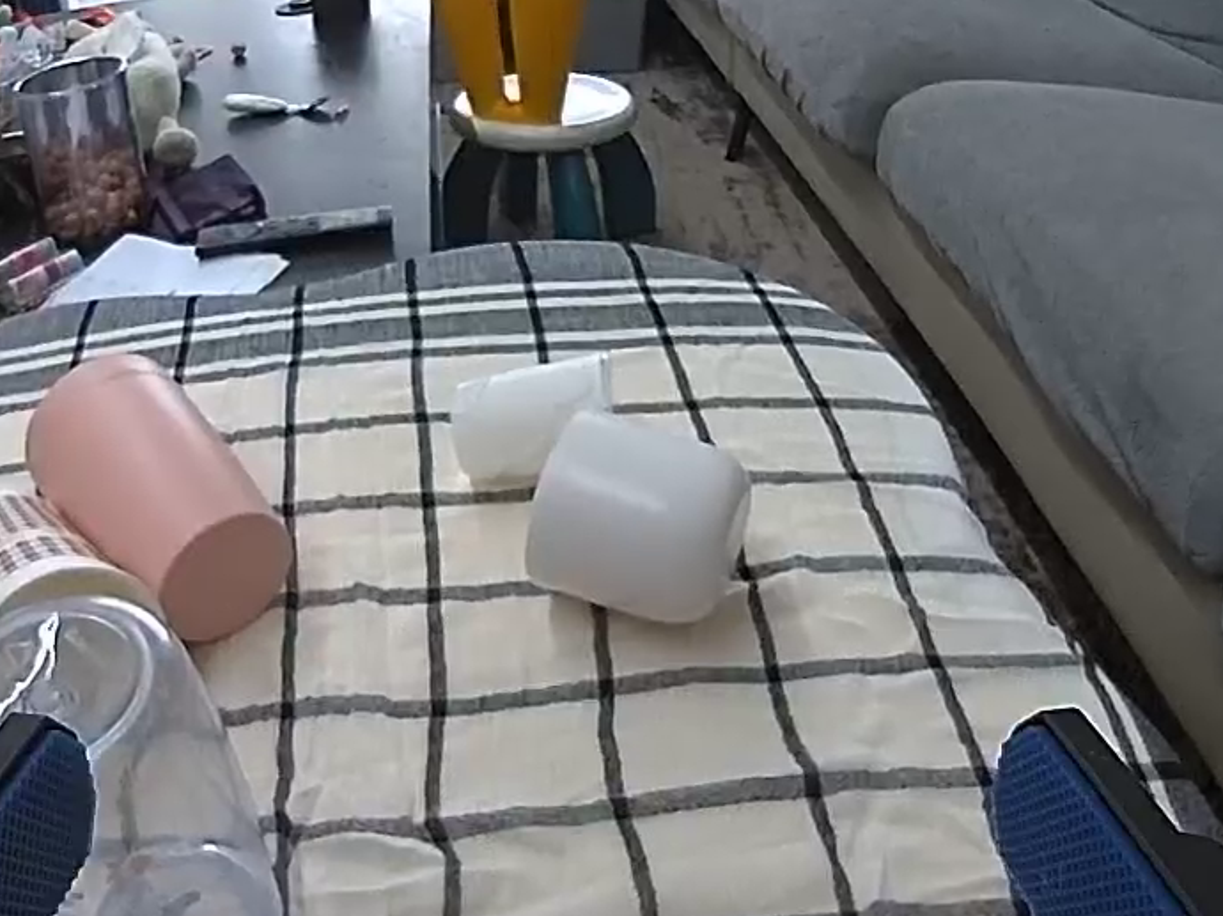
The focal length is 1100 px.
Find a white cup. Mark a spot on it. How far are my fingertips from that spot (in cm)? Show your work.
Where the fingertips would meet: at (551, 713), depth ≈ 12.9 cm
White cup: at (638, 516), depth ≈ 35.6 cm
Forward = object depth - fingertip depth = 35.6 - 12.9 = 22.7 cm
Right of the fingertips ≈ 3.0 cm
Down from the fingertips ≈ -0.3 cm
Straight-line distance = √(forward² + right² + down²) = √(22.7² + 3.0² + (-0.3)²) = 22.9 cm
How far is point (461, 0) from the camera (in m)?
1.33
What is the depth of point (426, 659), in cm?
37.7
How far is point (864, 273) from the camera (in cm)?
153.5
